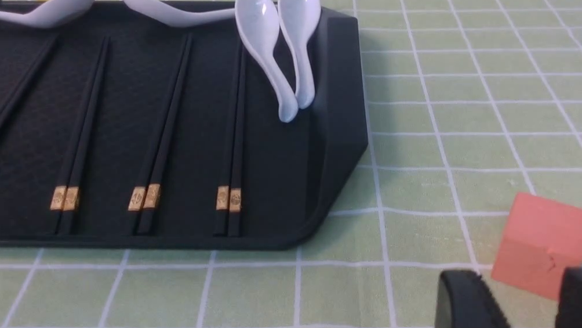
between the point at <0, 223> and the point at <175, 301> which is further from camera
The point at <0, 223>
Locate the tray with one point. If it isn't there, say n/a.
<331, 139>
